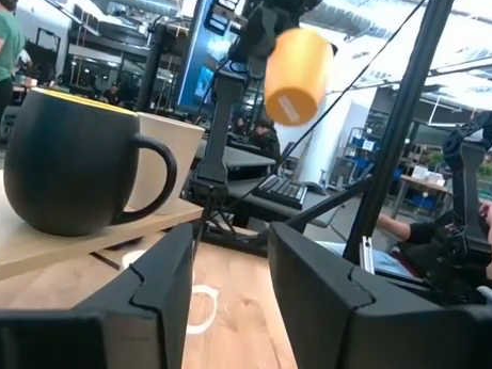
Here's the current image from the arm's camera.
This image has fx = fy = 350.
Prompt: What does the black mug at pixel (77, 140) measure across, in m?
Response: 0.126m

